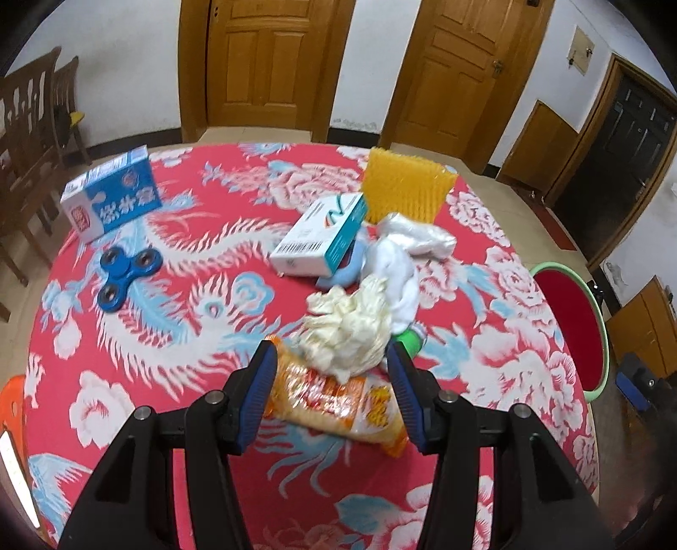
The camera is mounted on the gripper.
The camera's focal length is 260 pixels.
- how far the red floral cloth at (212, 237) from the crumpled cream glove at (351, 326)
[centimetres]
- ~16.3 centimeters
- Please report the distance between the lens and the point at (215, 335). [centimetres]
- ~16.4 centimeters
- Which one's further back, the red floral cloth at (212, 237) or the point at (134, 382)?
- the red floral cloth at (212, 237)
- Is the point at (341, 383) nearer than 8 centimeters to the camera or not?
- no
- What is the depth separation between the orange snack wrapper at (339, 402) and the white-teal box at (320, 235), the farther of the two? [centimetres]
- ~5.5 centimeters
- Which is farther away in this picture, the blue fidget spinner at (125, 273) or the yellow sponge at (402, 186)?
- the yellow sponge
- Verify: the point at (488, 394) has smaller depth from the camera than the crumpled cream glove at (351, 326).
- no
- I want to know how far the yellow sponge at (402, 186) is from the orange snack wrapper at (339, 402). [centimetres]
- ~18.6 centimeters
